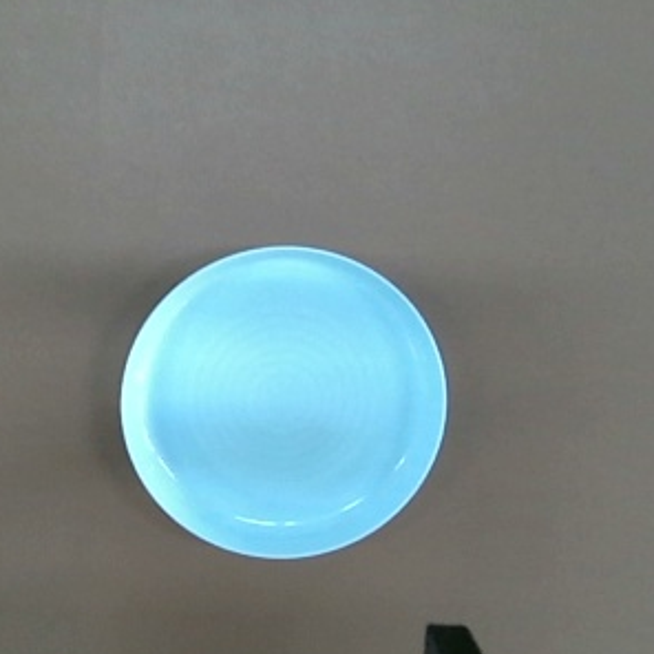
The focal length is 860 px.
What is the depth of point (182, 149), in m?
0.471
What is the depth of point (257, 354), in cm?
49.2
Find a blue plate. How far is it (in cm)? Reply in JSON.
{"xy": [283, 405], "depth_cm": 50.0}
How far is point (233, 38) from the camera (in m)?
0.459
